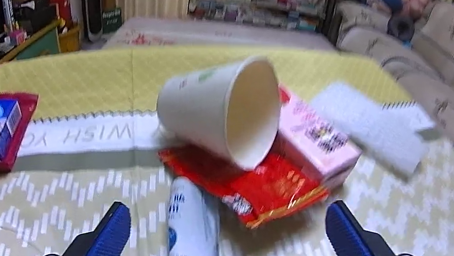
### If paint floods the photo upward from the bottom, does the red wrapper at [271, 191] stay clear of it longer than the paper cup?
No.

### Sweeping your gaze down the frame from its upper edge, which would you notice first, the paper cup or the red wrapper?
The paper cup.

